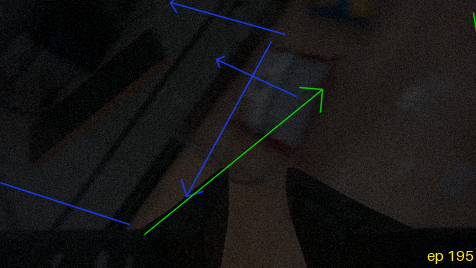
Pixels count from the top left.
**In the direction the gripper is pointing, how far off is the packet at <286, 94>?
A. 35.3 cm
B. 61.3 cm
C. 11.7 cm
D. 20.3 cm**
D

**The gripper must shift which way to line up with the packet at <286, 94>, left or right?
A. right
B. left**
A

